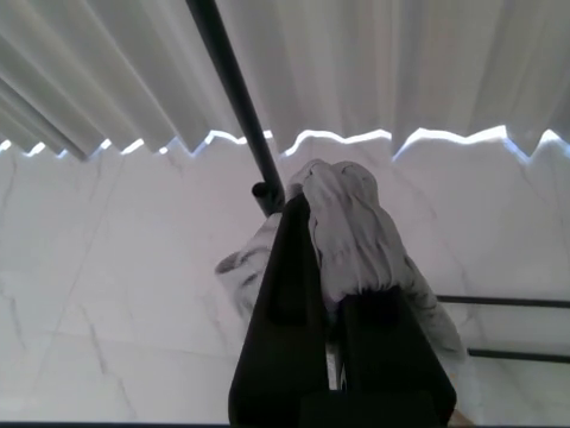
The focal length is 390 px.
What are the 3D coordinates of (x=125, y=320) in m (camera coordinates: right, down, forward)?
(-0.539, 0.359, 1.287)

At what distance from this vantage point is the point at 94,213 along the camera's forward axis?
1530 millimetres

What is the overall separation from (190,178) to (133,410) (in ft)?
2.696

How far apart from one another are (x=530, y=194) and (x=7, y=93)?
1.850m

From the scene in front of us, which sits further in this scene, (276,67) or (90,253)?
(90,253)

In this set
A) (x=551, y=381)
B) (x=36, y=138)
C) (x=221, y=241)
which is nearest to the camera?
(x=551, y=381)

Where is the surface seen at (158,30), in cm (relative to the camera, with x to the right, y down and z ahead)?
(-37.6, -54.6, 113.5)

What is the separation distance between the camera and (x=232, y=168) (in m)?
1.493

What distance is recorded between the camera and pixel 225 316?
1224 millimetres

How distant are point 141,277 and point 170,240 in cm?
16.2

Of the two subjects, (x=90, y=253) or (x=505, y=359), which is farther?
(x=90, y=253)

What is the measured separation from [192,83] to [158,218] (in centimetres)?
51.2

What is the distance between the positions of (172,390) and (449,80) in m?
1.245

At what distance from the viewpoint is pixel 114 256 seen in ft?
4.656

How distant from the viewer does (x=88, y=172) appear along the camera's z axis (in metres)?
1.637

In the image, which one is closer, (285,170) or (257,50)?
(257,50)

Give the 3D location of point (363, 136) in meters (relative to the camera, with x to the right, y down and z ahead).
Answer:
(0.291, -0.286, 1.414)

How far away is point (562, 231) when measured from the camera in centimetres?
113.4

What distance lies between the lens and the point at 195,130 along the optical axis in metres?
1.522

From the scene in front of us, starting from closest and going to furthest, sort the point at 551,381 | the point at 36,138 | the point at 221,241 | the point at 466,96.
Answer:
the point at 551,381 → the point at 466,96 → the point at 221,241 → the point at 36,138

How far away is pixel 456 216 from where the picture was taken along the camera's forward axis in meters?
1.222

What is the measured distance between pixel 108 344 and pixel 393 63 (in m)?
1.241

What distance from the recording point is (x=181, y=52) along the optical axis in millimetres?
1196
